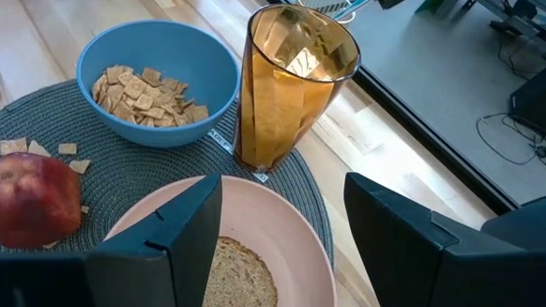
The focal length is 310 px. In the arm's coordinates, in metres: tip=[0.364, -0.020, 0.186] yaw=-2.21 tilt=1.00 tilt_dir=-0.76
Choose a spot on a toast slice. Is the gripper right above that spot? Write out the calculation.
Toast slice: at (236, 275)
Spot straight below the gripper: (234, 290)
Error right in the image ~ 0.001 m
Error up in the image ~ 0.012 m
Image right, in the arm's axes = (cos(yaw), sin(yaw)) = (cos(-2.21), sin(-2.21)) = (-0.597, -0.803)
Image up, in the arm's axes = (-sin(yaw), cos(yaw)) = (0.803, -0.597)
Move = error right * image right + error up * image up = 0.001 * (-0.597, -0.803) + 0.012 * (0.803, -0.597) = (0.009, -0.008) m
Target = tip + move = (0.364, -0.020) + (0.009, -0.008) = (0.373, -0.028) m
Distance to move = sqrt(0.009**2 + (-0.008)**2) = 0.012 m
Lined up (within 0.02 m)? 0.012 < 0.02, so yes
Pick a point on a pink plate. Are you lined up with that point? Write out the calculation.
Pink plate: at (278, 219)
Spot straight below the gripper: (234, 290)
Error right in the image ~ 0.039 m
Error up in the image ~ 0.064 m
Image right, in the arm's axes = (cos(yaw), sin(yaw)) = (cos(-2.21), sin(-2.21)) = (-0.597, -0.803)
Image up, in the arm's axes = (-sin(yaw), cos(yaw)) = (0.803, -0.597)
Move = error right * image right + error up * image up = 0.039 * (-0.597, -0.803) + 0.064 * (0.803, -0.597) = (0.028, -0.070) m
Target = tip + move = (0.364, -0.020) + (0.028, -0.070) = (0.392, -0.090) m
Distance to move = sqrt(0.028**2 + (-0.070)**2) = 0.075 m
Lined up (within 0.02 m)? 0.075 >= 0.02, so no
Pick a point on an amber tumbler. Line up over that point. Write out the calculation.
Amber tumbler: at (291, 82)
Spot straight below the gripper: (234, 290)
Error right in the image ~ 0.018 m
Error up in the image ~ 0.108 m
Image right, in the arm's axes = (cos(yaw), sin(yaw)) = (cos(-2.21), sin(-2.21)) = (-0.597, -0.803)
Image up, in the arm's axes = (-sin(yaw), cos(yaw)) = (0.803, -0.597)
Move = error right * image right + error up * image up = 0.018 * (-0.597, -0.803) + 0.108 * (0.803, -0.597) = (0.076, -0.079) m
Target = tip + move = (0.364, -0.020) + (0.076, -0.079) = (0.440, -0.099) m
Distance to move = sqrt(0.076**2 + (-0.079)**2) = 0.110 m
Lined up already (within 0.02 m)? 0.110 >= 0.02, so no
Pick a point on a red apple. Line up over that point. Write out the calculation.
Red apple: at (27, 200)
Spot straight below the gripper: (234, 290)
Error right in the image ~ -0.148 m
Error up in the image ~ 0.035 m
Image right, in the arm's axes = (cos(yaw), sin(yaw)) = (cos(-2.21), sin(-2.21)) = (-0.597, -0.803)
Image up, in the arm's axes = (-sin(yaw), cos(yaw)) = (0.803, -0.597)
Move = error right * image right + error up * image up = -0.148 * (-0.597, -0.803) + 0.035 * (0.803, -0.597) = (0.116, 0.098) m
Target = tip + move = (0.364, -0.020) + (0.116, 0.098) = (0.480, 0.078) m
Distance to move = sqrt(0.116**2 + 0.098**2) = 0.152 m
Lined up already (within 0.02 m)? 0.152 >= 0.02, so no
